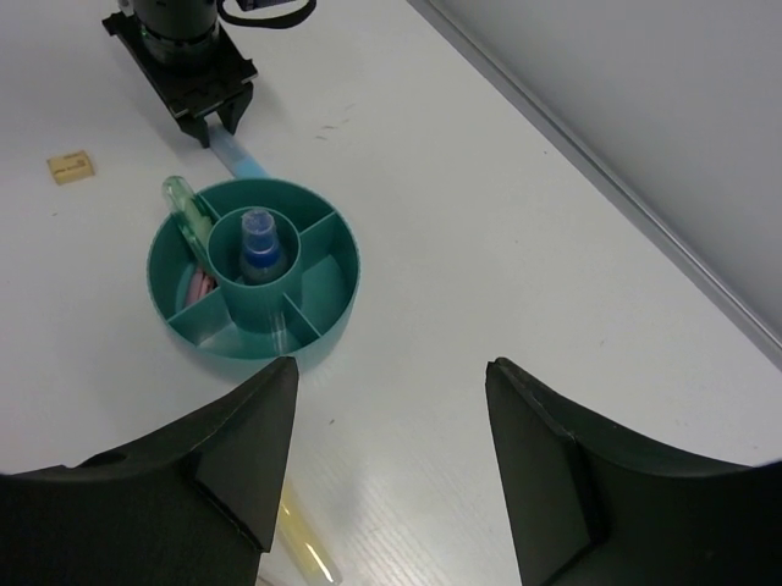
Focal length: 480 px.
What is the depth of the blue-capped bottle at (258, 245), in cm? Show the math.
Actual span ≈ 2.5 cm
Edges: (240, 251), (279, 240)
Apparent span = √((279 - 240)² + (251 - 240)²) = 41 px
Depth = focal length · actual span / apparent span = 480 · 2.5 / 41 = 29.3 cm
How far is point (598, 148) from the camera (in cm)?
60.7
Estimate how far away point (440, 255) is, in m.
0.482
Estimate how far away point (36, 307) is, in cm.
39.3
